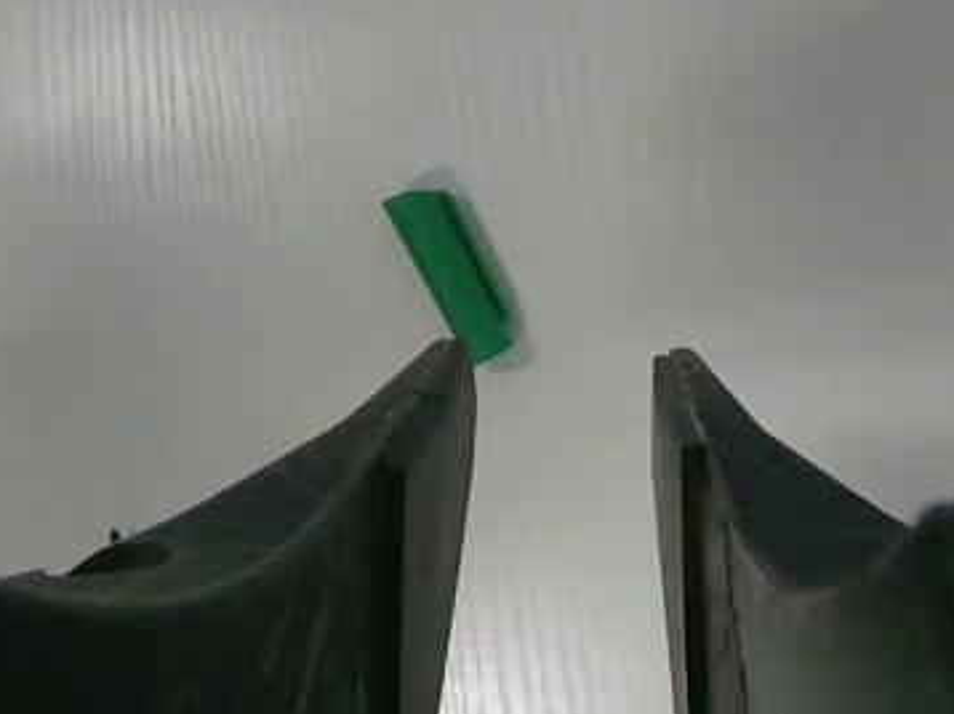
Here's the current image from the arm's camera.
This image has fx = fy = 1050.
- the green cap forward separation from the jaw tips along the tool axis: 5.7 centimeters
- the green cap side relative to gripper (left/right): left
